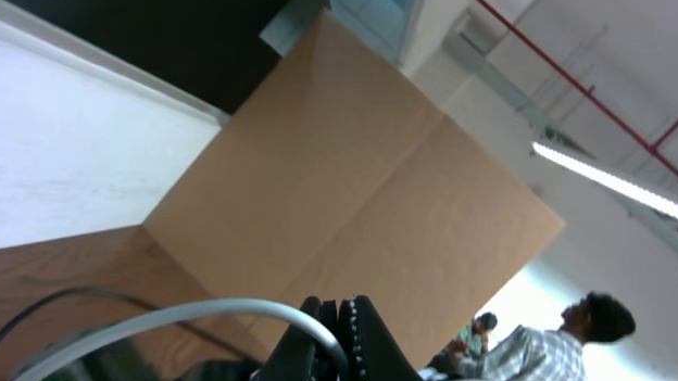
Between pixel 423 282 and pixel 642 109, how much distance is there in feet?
10.918

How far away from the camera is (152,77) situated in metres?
0.654

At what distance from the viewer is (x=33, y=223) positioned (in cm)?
60.8

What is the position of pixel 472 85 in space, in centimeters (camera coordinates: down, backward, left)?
(-103.8, -346.4, -131.1)

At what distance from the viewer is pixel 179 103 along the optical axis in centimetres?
71.7

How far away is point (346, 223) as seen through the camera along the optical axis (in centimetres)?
92.3

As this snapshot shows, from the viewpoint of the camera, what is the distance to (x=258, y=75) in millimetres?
928

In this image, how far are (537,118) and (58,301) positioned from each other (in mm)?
3744

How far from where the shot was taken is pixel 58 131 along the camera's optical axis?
0.508 m

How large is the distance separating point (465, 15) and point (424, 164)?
2.829m

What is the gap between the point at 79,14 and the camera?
0.484m

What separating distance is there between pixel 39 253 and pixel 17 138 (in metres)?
0.292

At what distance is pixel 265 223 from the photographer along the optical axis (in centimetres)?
93.9

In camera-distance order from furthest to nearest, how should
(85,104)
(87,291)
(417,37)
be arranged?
(417,37), (87,291), (85,104)

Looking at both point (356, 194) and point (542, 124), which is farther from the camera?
point (542, 124)

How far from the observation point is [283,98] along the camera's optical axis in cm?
91.9

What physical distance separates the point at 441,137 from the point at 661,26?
9.397 feet

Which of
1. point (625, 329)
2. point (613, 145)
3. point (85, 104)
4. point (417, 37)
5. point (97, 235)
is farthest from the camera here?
point (613, 145)

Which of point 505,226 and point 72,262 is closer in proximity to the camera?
point 72,262

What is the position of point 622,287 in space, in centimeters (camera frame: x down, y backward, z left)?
(94.5, -341.5, -276.6)

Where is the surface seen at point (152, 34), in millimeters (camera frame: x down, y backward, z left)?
(-273, -610, 325)

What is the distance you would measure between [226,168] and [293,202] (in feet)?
0.664

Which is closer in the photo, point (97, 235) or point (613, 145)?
point (97, 235)
